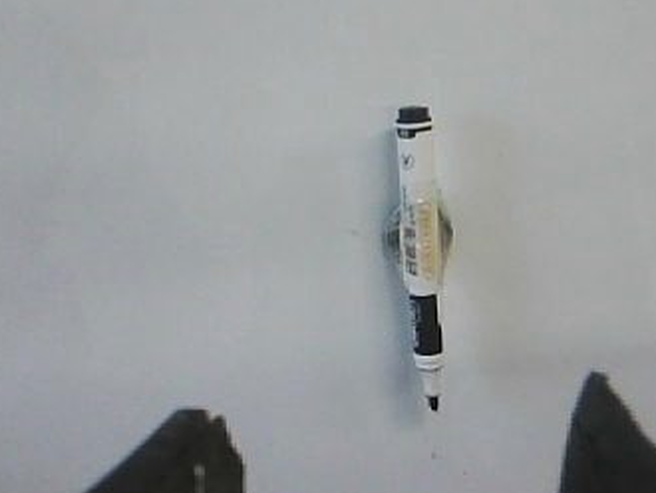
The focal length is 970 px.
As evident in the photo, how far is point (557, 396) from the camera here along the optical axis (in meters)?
0.460

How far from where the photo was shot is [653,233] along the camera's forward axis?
1.425ft

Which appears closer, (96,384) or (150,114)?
(150,114)

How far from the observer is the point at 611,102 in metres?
0.417

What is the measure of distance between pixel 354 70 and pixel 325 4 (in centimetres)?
2.9

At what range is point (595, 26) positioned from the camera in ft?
1.336

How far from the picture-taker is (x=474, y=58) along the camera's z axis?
1.353 feet

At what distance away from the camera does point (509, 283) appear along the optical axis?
17.45 inches

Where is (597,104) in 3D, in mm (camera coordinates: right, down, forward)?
(117, -62, 417)

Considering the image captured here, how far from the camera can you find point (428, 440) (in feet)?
1.535

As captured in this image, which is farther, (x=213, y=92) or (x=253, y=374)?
(x=253, y=374)

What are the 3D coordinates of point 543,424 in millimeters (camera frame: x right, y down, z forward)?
(104, 86, 464)

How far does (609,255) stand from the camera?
0.438 meters

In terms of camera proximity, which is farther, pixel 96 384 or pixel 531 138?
pixel 96 384

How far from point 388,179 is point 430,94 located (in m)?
0.042

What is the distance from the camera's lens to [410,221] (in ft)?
1.347

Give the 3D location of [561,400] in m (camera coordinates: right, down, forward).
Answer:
(0.112, 0.074, 0.461)

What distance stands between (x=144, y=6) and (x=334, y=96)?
86 millimetres

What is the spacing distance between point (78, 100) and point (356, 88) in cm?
11.7

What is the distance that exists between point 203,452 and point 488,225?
1.105 feet

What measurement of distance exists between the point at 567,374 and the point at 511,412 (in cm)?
3.2
